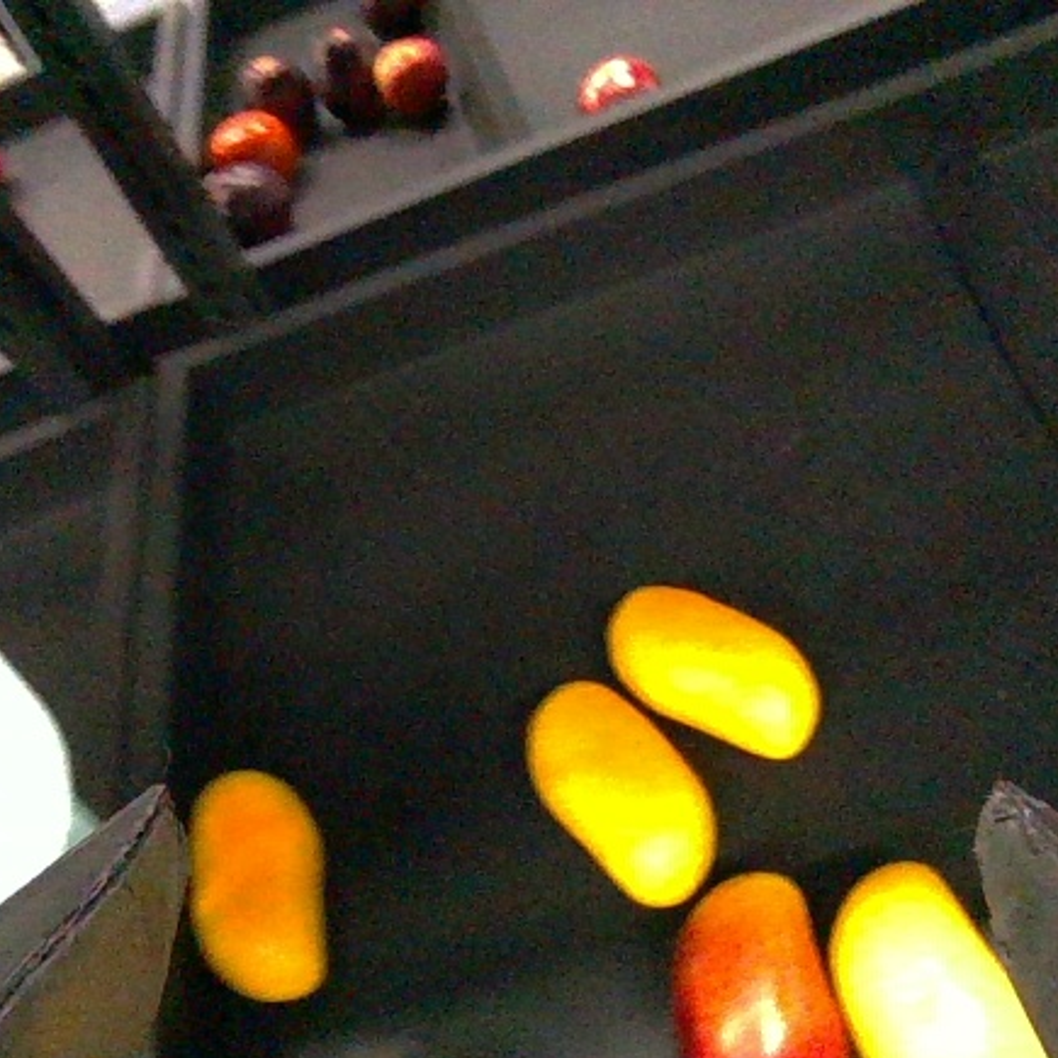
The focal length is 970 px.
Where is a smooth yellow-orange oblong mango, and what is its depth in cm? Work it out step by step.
Pixel: (621, 789)
Endpoints: (543, 704), (704, 880)
Span in pixels = √((704 − 543)² + (880 − 704)²) = 239 px
Real span ≈ 11.4 cm
Depth = focal length × real span ÷ span in pixels = 970 × 11.4 ÷ 239 = 46.3 cm
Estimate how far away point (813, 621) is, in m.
0.51
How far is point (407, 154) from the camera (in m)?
0.96
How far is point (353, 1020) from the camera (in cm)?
46.4
